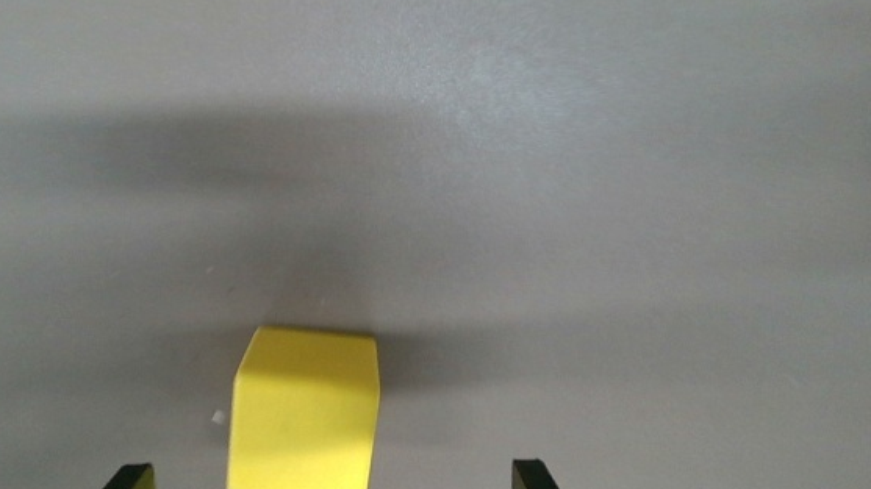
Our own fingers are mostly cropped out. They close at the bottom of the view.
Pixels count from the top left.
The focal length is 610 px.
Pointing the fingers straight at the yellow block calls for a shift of 13 millimeters left and 4 millimeters up.
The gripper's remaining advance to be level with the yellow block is 47 millimeters.
